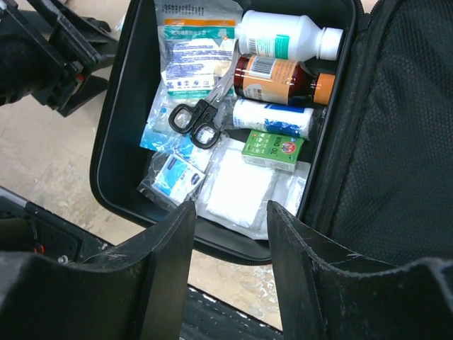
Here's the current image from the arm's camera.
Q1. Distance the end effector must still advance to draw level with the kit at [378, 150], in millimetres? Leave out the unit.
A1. 63

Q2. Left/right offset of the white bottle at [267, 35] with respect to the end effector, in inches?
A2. right by 1.4

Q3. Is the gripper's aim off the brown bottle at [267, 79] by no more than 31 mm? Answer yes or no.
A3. no

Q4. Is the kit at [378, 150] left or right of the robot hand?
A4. right

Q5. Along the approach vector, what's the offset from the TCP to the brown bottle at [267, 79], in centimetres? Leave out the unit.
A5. 16.3

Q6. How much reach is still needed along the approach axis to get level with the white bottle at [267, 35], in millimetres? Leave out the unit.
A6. 198

